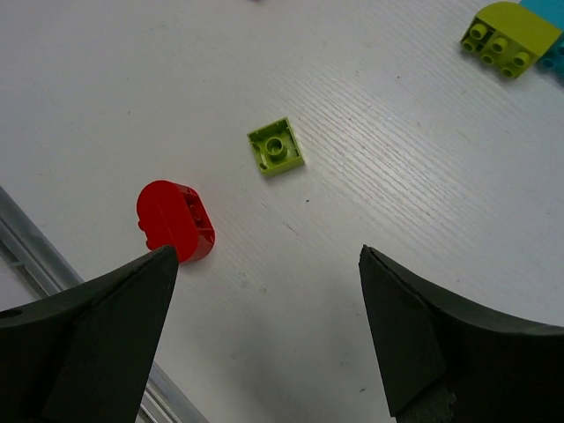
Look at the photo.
If you extend the line from the small red lego @ (171,211) through the yellow-green lego @ (508,35) beyond the yellow-green lego @ (508,35), does it keep heading right or left horizontally?
Right.
If the image were rotated 90 degrees clockwise, would the yellow-green lego @ (508,35) be below or above the small red lego @ (171,211)?
Below.
